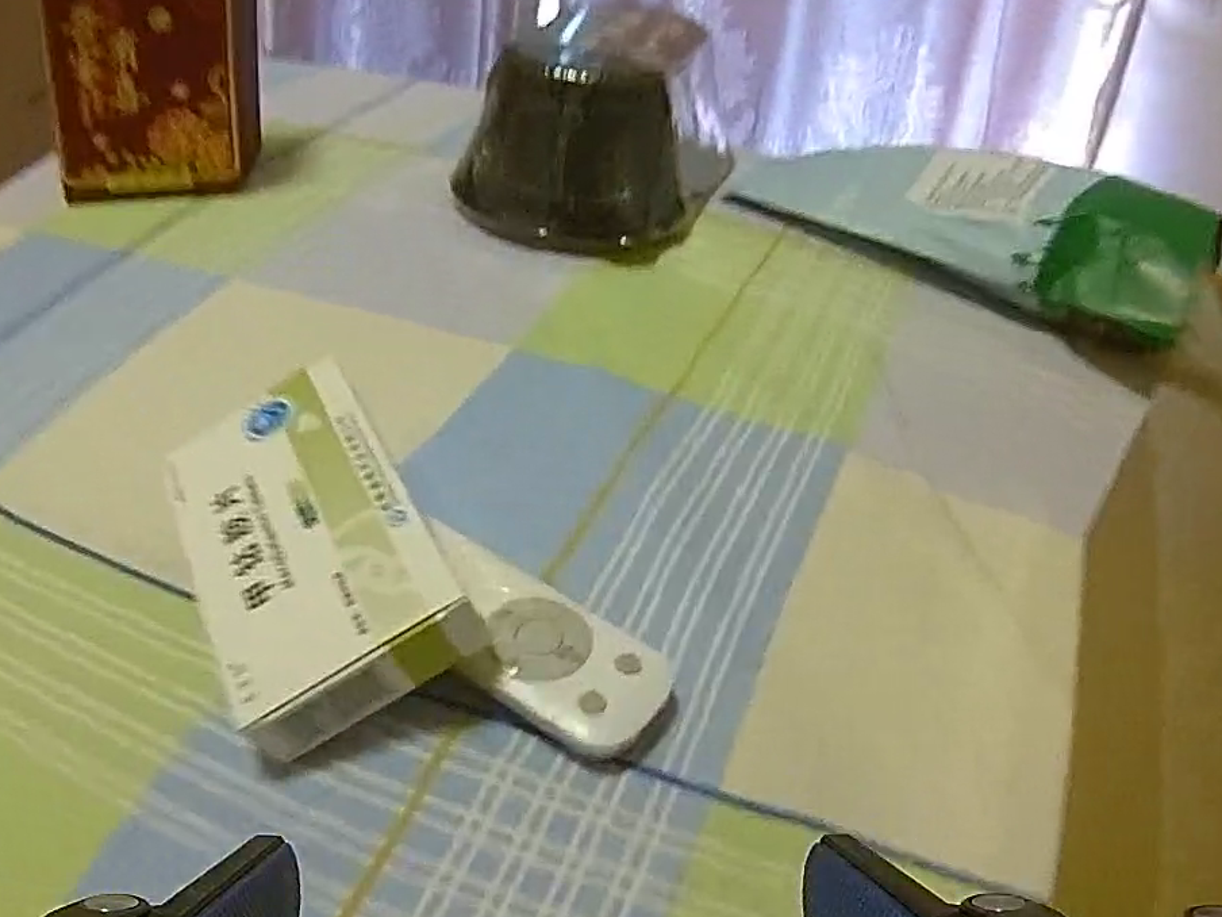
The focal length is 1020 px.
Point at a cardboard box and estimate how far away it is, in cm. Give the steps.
Pixel: (323, 583)
Endpoints: (200, 617), (410, 501)
Size in the image = √((410 - 200)² + (617 - 501)²) = 240 px
True size ≈ 6.9 cm
Depth = focal length · true size / size in the image = 1020 · 6.9 / 240 = 29.3 cm
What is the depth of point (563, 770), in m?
0.279
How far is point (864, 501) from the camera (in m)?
0.365
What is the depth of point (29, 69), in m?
1.015
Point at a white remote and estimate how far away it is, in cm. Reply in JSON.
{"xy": [556, 663], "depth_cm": 28.6}
